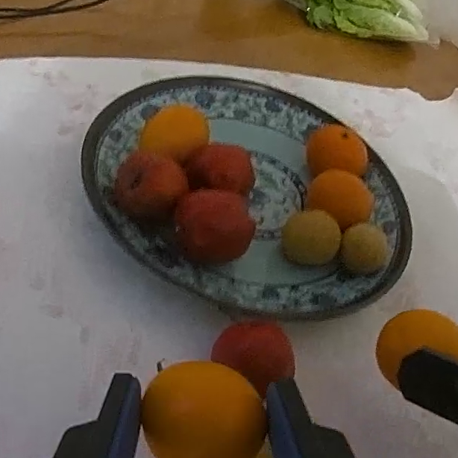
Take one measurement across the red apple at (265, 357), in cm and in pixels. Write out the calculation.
True size ≈ 3.0 cm
Edge pixels: (225, 328), (292, 376)
Apparent size = √((292 − 225)² + (376 − 328)²) = 82 px
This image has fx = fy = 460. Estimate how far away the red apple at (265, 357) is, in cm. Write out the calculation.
Distance = focal length × true size / apparent size = 460 × 3.0 / 82 = 16.8 cm
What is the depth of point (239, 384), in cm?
11.9
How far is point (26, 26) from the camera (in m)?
0.34
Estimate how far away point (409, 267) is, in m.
0.24
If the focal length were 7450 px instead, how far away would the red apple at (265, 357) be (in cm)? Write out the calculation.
Distance = focal length × true size / apparent size = 7450 × 3.0 / 82 = 272.6 cm
